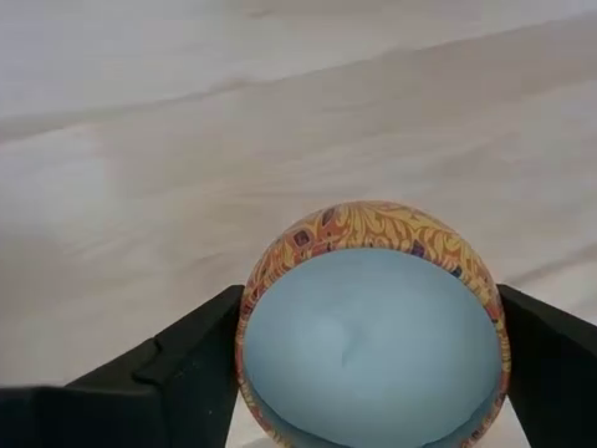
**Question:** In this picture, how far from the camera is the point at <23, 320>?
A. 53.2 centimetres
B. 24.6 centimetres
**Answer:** B.

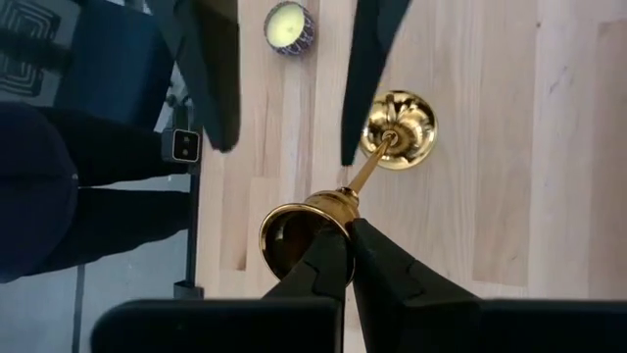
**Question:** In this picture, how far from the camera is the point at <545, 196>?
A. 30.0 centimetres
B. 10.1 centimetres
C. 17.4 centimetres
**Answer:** A.

